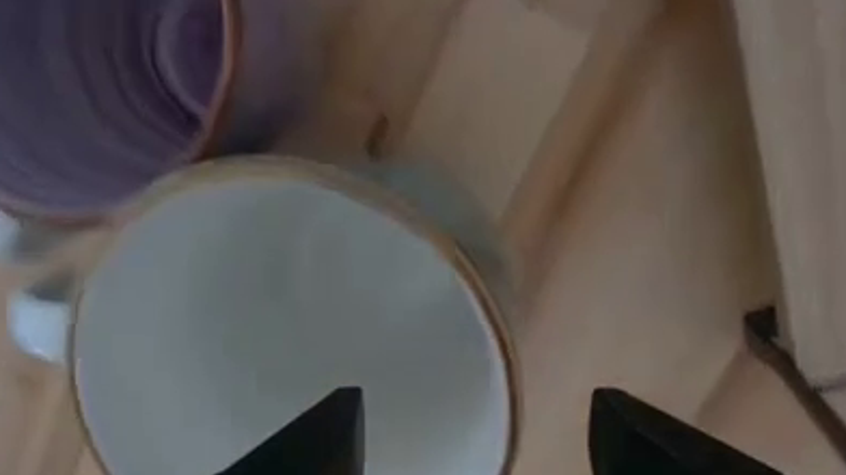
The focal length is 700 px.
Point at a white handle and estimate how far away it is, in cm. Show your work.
Position in the image: (39, 305)
Opposite edges: (34, 354), (43, 279)
Size in the image = √((43 − 34)² + (354 − 279)²) = 76 px
True size ≈ 1.8 cm
Depth = focal length × true size ÷ size in the image = 700 × 1.8 ÷ 76 = 16.6 cm
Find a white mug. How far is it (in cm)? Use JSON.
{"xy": [294, 277], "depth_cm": 13.1}
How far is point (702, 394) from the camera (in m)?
0.246
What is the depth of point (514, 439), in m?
0.131
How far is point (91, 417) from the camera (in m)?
0.143
